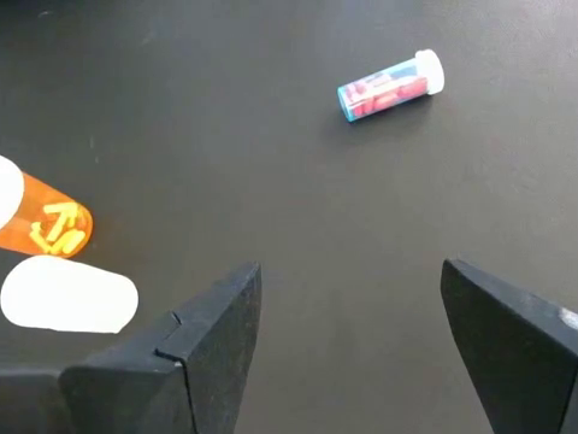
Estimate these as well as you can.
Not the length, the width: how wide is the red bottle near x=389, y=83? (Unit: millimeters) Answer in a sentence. The red bottle near x=389, y=83 is roughly 23 millimeters across.
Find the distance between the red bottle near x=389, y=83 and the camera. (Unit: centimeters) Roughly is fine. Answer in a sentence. The range from the camera to the red bottle near x=389, y=83 is 24 centimeters.
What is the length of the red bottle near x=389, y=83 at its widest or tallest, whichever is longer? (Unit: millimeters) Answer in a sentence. In real life, the red bottle near x=389, y=83 is about 67 millimeters long.
